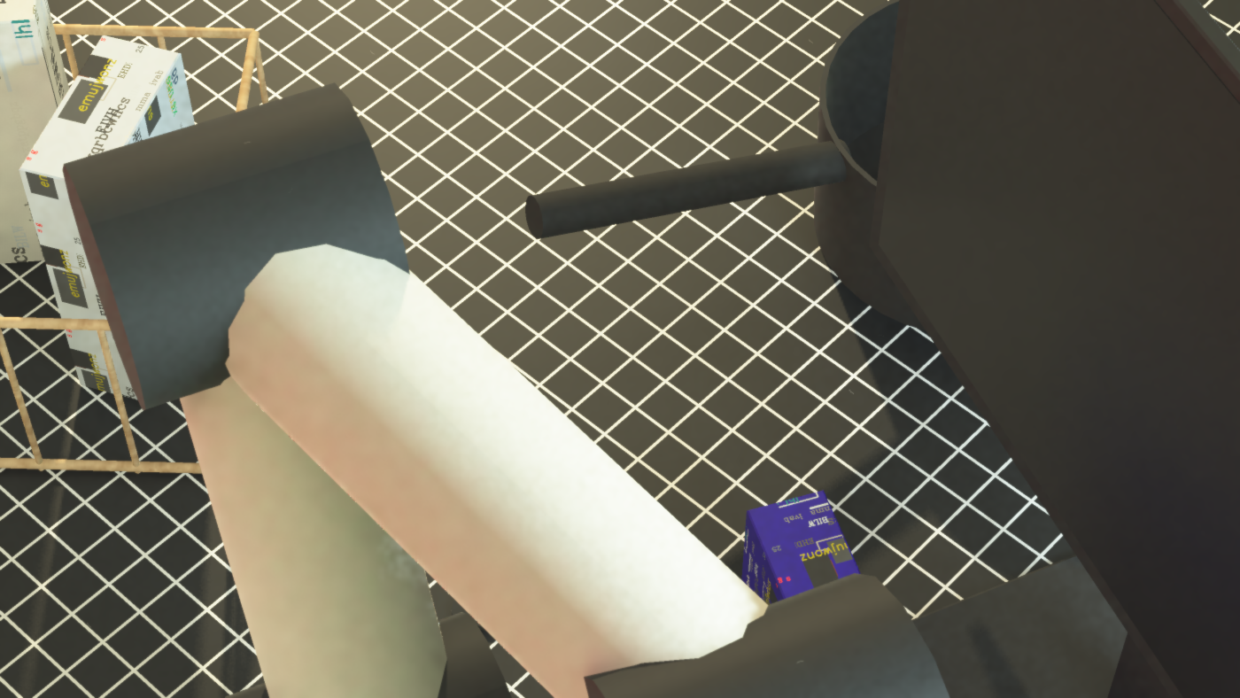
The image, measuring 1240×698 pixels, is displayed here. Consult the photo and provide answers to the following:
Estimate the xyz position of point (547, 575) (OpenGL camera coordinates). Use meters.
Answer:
(-0.024, -0.074, -0.812)

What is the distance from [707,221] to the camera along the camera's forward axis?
1.357 meters

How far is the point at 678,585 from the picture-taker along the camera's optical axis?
0.809 metres

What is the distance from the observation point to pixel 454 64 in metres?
1.430

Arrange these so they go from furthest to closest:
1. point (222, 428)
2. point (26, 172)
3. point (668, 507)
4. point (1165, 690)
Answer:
point (668, 507)
point (26, 172)
point (1165, 690)
point (222, 428)

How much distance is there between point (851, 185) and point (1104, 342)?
285 mm

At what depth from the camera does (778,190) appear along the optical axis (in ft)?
4.110

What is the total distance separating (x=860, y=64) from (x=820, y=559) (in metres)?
0.335

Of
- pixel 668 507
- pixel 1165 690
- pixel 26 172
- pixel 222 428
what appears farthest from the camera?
pixel 668 507

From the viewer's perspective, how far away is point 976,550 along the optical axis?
1.226 m

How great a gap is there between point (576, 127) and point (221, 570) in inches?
13.41

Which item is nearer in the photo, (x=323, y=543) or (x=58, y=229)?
(x=323, y=543)

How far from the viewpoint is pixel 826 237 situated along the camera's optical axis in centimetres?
132.7

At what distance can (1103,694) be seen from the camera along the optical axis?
1165 millimetres

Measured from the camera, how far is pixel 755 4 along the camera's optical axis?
1.460 m

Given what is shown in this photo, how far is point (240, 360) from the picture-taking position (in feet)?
2.839

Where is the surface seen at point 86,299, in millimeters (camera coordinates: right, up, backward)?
(-263, 24, -1224)

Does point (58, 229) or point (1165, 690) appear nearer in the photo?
point (1165, 690)

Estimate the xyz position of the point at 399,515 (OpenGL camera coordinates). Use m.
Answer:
(-0.075, -0.056, -0.840)

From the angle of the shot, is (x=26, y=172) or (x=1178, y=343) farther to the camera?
(x=26, y=172)

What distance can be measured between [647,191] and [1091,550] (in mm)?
287

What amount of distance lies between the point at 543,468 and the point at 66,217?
1.419 ft

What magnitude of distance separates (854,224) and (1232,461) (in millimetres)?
382
